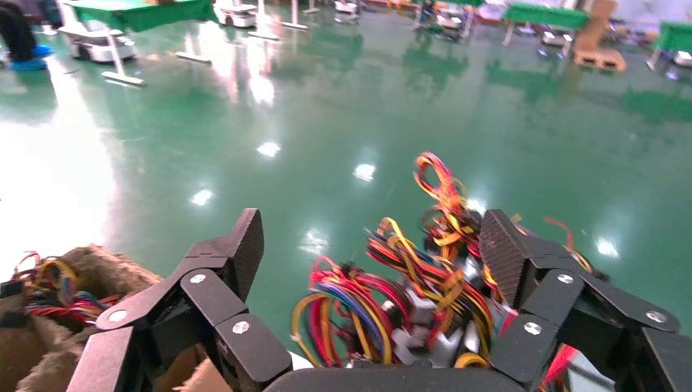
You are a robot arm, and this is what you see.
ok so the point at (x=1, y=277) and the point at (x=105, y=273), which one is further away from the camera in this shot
The point at (x=1, y=277)
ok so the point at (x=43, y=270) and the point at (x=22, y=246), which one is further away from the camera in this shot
The point at (x=22, y=246)
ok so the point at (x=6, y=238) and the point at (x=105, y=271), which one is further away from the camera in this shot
The point at (x=6, y=238)
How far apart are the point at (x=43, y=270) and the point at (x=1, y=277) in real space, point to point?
About 44.8cm
